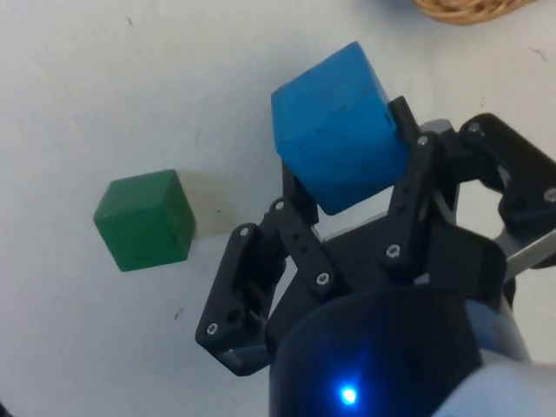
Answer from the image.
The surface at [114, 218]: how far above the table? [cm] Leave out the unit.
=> 5.0
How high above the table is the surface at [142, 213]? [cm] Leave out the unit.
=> 5.0
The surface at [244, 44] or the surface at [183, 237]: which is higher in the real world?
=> surface at [183, 237]
